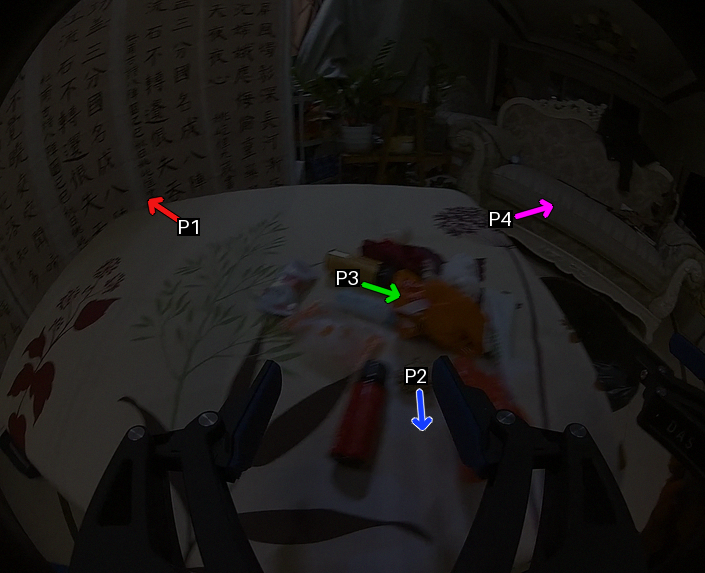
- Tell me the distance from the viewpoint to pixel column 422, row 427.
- Looks like 15.6 cm.
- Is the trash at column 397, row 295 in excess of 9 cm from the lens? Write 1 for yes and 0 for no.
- 1
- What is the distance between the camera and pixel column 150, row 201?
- Roughly 66.8 cm from the viewpoint.
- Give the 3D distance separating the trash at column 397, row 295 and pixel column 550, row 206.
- It's about 145.7 cm.
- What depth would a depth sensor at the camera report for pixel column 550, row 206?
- Close to 111.9 cm.
